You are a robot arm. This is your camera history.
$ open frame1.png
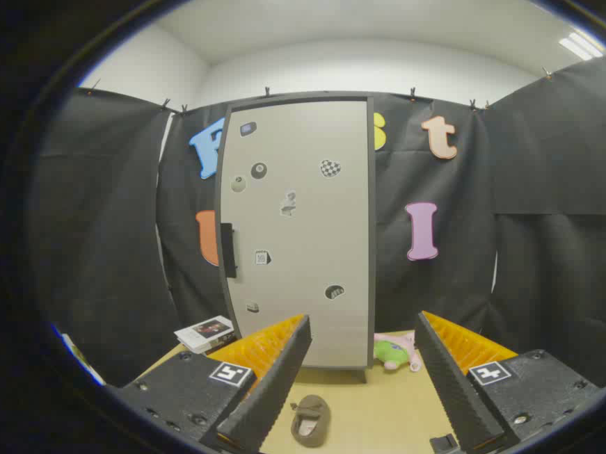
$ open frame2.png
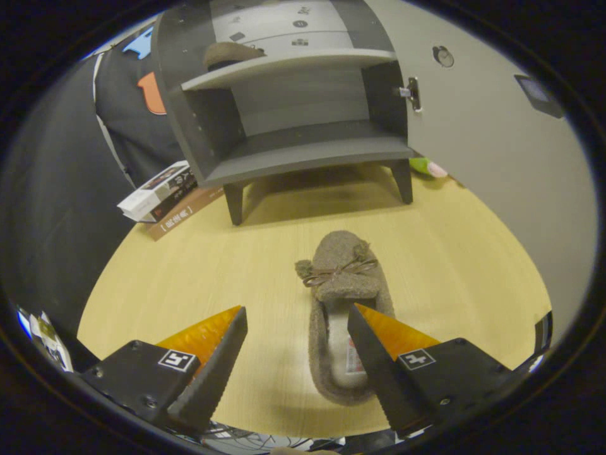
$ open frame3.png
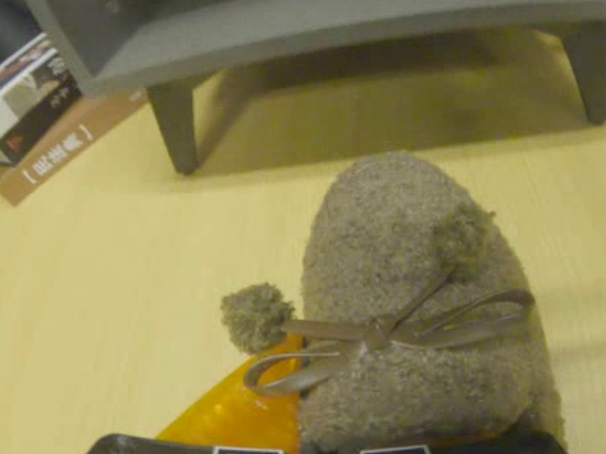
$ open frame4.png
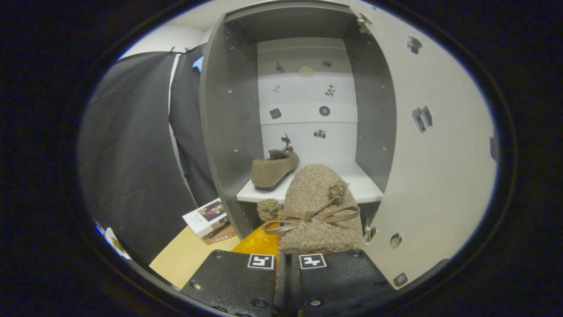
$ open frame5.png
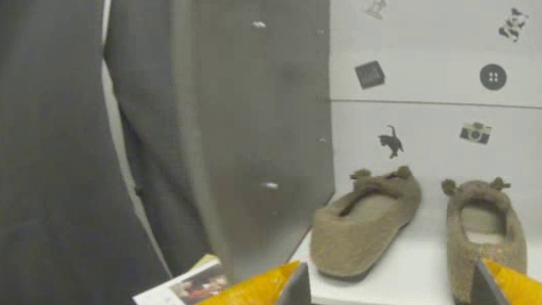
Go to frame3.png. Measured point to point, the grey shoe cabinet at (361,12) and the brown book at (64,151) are 14.9 inches apart.
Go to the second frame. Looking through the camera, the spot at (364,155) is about 10.7 inches away.
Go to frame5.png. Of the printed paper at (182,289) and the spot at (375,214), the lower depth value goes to the spot at (375,214).
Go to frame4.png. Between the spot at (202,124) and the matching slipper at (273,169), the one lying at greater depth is the matching slipper at (273,169).
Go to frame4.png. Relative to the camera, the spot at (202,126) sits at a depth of 8.8 inches.
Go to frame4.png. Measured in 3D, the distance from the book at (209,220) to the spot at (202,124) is 17.8 inches.
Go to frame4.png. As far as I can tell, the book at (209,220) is 18.8 inches from the camera.
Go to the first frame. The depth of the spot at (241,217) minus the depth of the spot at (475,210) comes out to -13.9 inches.
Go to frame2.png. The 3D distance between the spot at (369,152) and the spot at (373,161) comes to 1.5 inches.
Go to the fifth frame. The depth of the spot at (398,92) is 17.0 inches.
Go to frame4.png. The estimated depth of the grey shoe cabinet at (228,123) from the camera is 11.5 inches.
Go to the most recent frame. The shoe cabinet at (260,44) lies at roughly 11.1 inches from the camera.
